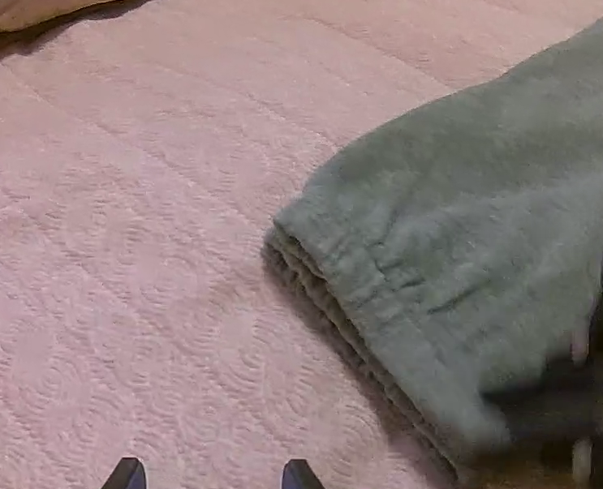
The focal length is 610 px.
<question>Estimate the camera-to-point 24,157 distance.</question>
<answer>0.308 m</answer>
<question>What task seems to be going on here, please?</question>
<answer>It looks like a soft fabric item is being handled, possibly to fold it.</answer>
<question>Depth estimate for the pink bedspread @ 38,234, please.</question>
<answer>0.270 m</answer>
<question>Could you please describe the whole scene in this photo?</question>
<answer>A soft grey-green fabric item with a gathered edge lies in layers on a pink, quilted surface that looks like a bedspread. A blurry dark gripper part is at the lower right, and two dark tips show at the bottom edge. Part of a tan-orange item can be seen in the top left corner.</answer>
